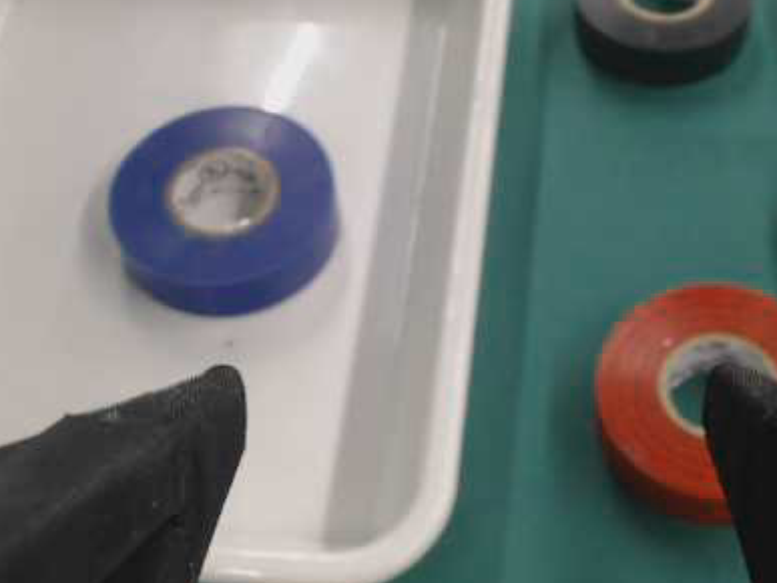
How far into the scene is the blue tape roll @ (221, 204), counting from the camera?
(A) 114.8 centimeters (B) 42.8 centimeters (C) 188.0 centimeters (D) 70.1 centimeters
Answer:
B
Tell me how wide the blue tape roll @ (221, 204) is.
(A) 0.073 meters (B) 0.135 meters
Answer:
A
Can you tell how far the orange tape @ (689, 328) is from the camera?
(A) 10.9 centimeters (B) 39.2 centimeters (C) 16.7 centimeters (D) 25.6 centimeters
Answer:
B
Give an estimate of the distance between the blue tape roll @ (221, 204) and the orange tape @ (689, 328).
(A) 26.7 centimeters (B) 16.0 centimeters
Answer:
B
